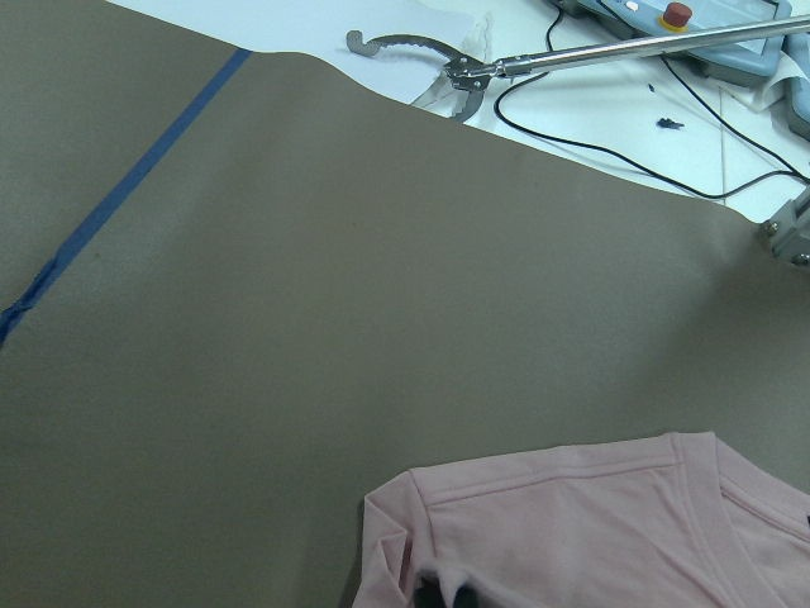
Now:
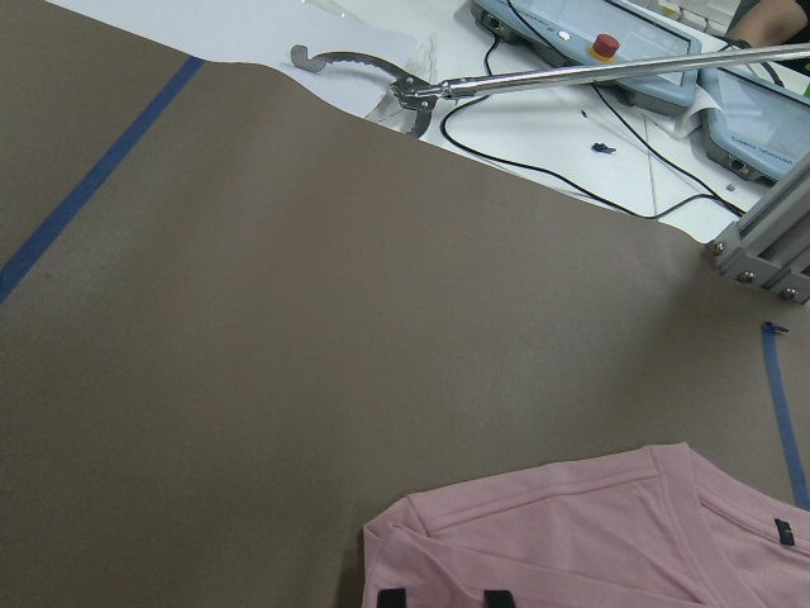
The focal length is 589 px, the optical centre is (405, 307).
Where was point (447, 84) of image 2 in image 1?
[501, 62]
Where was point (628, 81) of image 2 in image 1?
[701, 52]
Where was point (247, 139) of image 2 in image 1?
[285, 126]
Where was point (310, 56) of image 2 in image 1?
[365, 41]
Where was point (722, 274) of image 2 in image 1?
[775, 256]
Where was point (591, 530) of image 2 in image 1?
[598, 514]
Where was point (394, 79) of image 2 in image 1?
[447, 60]
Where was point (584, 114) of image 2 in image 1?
[651, 88]
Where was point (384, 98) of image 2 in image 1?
[437, 79]
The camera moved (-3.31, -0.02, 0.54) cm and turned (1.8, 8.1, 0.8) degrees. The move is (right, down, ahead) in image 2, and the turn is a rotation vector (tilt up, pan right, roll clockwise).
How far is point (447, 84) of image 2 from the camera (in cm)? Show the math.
Same point in image 1: (501, 62)
Lens distortion: small
With the camera's turn undone = (501, 62) rotated by (-1.8, -8.1, -0.8) degrees = (413, 86)
Disparity in x = 413 - 447 = -34 px
Pixels from centre = 413 - 405 = 8 px
Depth = (focal length * move right - pixels from centre * move ahead) / disparity = (589 * (-3.31) - 8 * 0.54) / (-34) = (-1949.59 - 4.32) / (-34) = -1953.91 / (-34) = 57.5 cm
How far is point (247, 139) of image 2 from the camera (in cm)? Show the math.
Same point in image 1: (285, 126)
Lens distortion: small
With the camera's turn undone = (285, 126) rotated by (-1.8, -8.1, -0.8) degrees = (194, 142)
Disparity in x = 194 - 247 = -53 px
Pixels from centre = 194 - 405 = -211 px
Depth = (focal length * move right - pixels from centre * move ahead) / disparity = (589 * (-3.31) - (-211) * 0.54) / (-53) = (-1949.59 - (-113.94)) / (-53) = -1835.65 / (-53) = 34.6 cm
